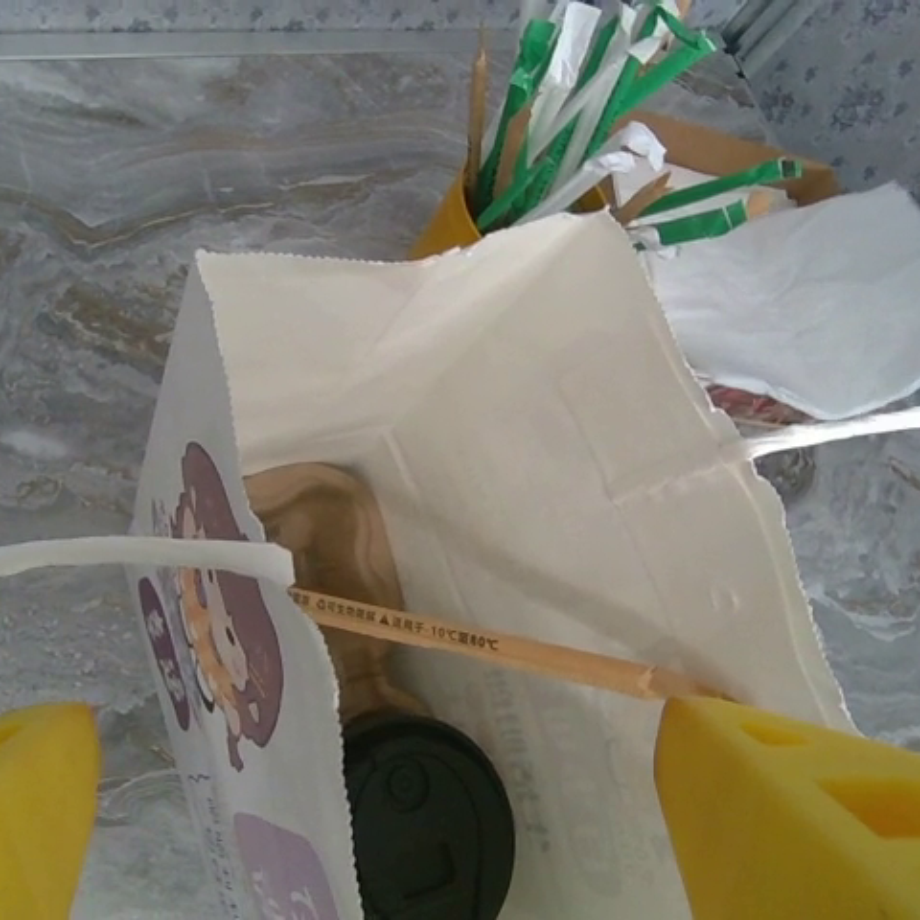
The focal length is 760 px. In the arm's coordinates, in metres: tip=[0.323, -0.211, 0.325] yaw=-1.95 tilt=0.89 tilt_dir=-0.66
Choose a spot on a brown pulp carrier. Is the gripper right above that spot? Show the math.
Brown pulp carrier: pixel (326, 528)
Where the gripper would land: (285, 754)
Gap right in the image ≈ 0.057 m
Gap up in the image ≈ 0.107 m
Image right, in the arm's axes = (cos(yaw), sin(yaw)) = (cos(-1.95), sin(-1.95)) = (-0.370, -0.929)
Image up, in the arm's axes = (-sin(yaw), cos(yaw)) = (0.929, -0.370)
Move = gap right · image right + gap up · image up = 0.057 · (-0.370, -0.929) + 0.107 · (0.929, -0.370) = (0.078, -0.093) m
Target = tip + move = (0.323, -0.211) + (0.078, -0.093) = (0.401, -0.304) m
Distance to move = √(0.078² + (-0.093)²) = 0.121 m
Lined up (within 0.02 m)? 0.121 ≥ 0.02, so no
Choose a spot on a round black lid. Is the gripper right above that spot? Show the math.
Round black lid: pixel (428, 815)
Where the gripper would land: (285, 754)
Gap right in the image ≈ 0.079 m
Gap up in the image ≈ -0.017 m
Image right, in the arm's axes = (cos(yaw), sin(yaw)) = (cos(-1.95), sin(-1.95)) = (-0.370, -0.929)
Image up, in the arm's axes = (-sin(yaw), cos(yaw)) = (0.929, -0.370)
Move = gap right · image right + gap up · image up = 0.079 · (-0.370, -0.929) + (-0.017) · (0.929, -0.370) = (-0.045, -0.067) m
Target = tip + move = (0.323, -0.211) + (-0.045, -0.067) = (0.278, -0.278) m
Distance to move = √((-0.045)² + (-0.067)²) = 0.081 m
Lined up (within 0.02 m)? 0.081 ≥ 0.02, so no
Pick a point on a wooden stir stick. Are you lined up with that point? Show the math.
Wooden stir stick: pixel (489, 644)
Where the gripper would land: (285, 754)
Gap right in the image ≈ 0.080 m
Gap up in the image ≈ 0.034 m
Image right, in the arm's axes = (cos(yaw), sin(yaw)) = (cos(-1.95), sin(-1.95)) = (-0.370, -0.929)
Image up, in the arm's axes = (-sin(yaw), cos(yaw)) = (0.929, -0.370)
Move = gap right · image right + gap up · image up = 0.080 · (-0.370, -0.929) + 0.034 · (0.929, -0.370) = (0.002, -0.087) m
Target = tip + move = (0.323, -0.211) + (0.002, -0.087) = (0.325, -0.298) m
Distance to move = √(0.002² + (-0.087)²) = 0.087 m
Lined up (within 0.02 m)? 0.087 ≥ 0.02, so no
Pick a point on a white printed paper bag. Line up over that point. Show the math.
White printed paper bag: pixel (508, 441)
Where the gripper would land: (285, 754)
Gap right in the image ≈ 0.085 m
Gap up in the image ≈ 0.100 m
Image right, in the arm's axes = (cos(yaw), sin(yaw)) = (cos(-1.95), sin(-1.95)) = (-0.370, -0.929)
Image up, in the arm's axes = (-sin(yaw), cos(yaw)) = (0.929, -0.370)
Move = gap right · image right + gap up · image up = 0.085 · (-0.370, -0.929) + 0.100 · (0.929, -0.370) = (0.061, -0.116) m
Target = tip + move = (0.323, -0.211) + (0.061, -0.116) = (0.384, -0.327) m
Distance to move = √(0.061² + (-0.116)²) = 0.131 m
Lined up before the move (within 0.02 m)? 0.131 ≥ 0.02, so no
